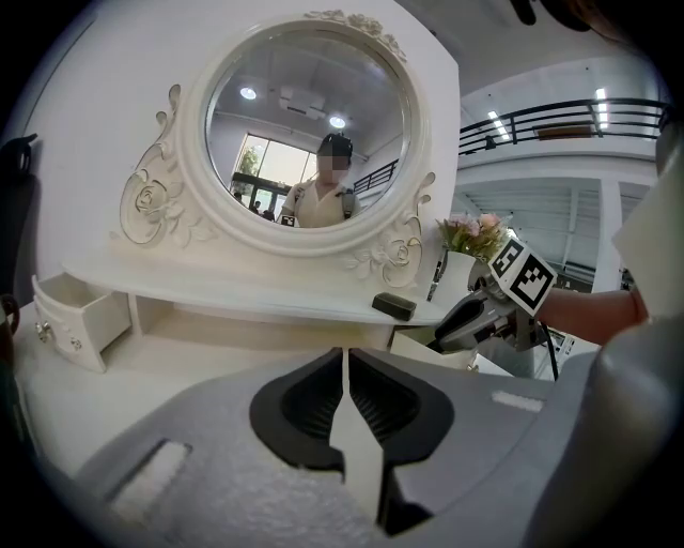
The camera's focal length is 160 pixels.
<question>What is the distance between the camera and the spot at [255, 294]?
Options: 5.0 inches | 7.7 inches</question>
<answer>7.7 inches</answer>
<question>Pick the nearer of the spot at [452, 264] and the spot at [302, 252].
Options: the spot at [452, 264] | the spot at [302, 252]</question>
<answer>the spot at [302, 252]</answer>
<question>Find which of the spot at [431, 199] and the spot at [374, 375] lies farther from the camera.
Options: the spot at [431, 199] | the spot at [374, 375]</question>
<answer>the spot at [431, 199]</answer>
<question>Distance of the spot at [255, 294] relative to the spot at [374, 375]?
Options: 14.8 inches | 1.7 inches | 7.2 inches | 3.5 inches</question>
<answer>7.2 inches</answer>
